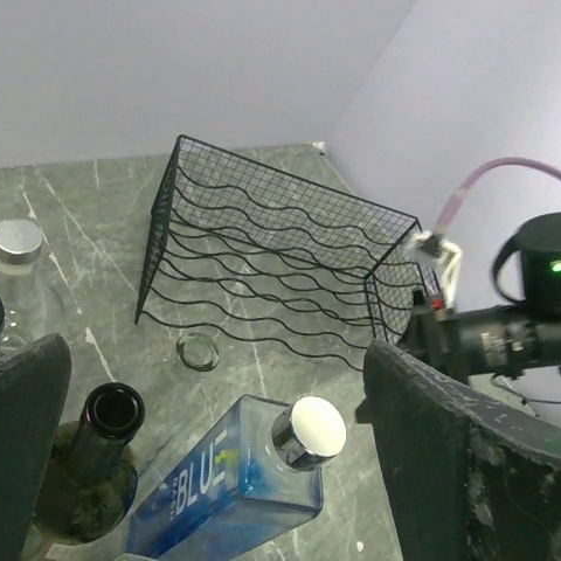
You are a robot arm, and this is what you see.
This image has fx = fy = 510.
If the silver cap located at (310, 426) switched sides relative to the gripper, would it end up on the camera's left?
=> Yes.
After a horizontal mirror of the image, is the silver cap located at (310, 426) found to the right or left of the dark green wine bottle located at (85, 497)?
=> Left.
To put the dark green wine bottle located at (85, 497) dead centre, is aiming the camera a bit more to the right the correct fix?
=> No.
